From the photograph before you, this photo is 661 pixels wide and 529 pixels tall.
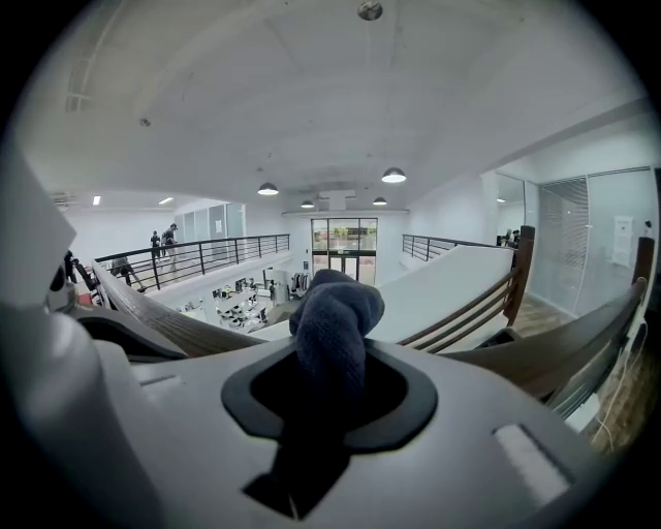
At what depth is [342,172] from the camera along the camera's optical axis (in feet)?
15.411

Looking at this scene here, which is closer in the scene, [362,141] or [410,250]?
[362,141]

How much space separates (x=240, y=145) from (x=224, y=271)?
3.309 metres

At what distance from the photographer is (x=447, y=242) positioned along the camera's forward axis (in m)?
3.021

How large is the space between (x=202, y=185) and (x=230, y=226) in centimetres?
234.9

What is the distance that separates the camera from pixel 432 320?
1.495 meters

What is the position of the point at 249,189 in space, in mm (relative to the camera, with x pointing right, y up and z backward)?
(-2770, 2408, -4510)

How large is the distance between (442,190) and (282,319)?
6.175 meters

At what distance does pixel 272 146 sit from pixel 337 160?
1.832 meters

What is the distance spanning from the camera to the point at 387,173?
280.6cm

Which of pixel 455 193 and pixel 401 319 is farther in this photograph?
pixel 455 193

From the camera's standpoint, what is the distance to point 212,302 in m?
3.514

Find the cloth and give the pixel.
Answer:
(333, 321)

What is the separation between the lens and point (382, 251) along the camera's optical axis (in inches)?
297.89

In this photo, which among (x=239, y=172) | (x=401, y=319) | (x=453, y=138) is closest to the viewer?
(x=401, y=319)

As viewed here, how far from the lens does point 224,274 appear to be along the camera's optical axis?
3861 millimetres

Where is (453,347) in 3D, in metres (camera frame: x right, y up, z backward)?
(1.427, -1.009, -1.450)

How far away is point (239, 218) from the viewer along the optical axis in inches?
198.86

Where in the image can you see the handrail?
[558, 345]
